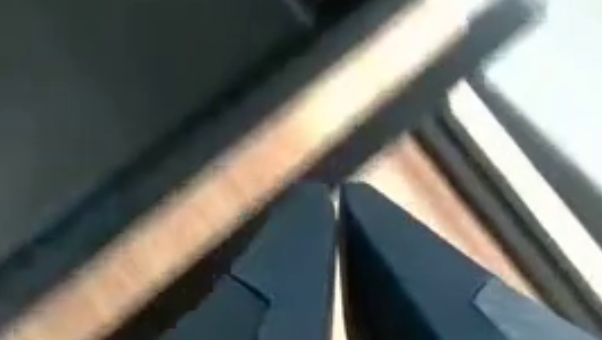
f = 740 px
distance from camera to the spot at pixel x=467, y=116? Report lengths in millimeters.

347 mm

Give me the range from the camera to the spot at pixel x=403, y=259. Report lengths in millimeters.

83 mm

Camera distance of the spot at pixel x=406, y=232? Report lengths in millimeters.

90 mm

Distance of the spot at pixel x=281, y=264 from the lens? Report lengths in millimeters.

80 mm

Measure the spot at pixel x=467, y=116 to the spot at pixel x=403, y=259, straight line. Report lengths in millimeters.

274 mm

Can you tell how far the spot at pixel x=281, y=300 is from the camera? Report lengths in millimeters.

72 mm

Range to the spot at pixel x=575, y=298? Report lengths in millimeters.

356 mm

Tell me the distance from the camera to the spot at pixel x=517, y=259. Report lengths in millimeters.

348 mm

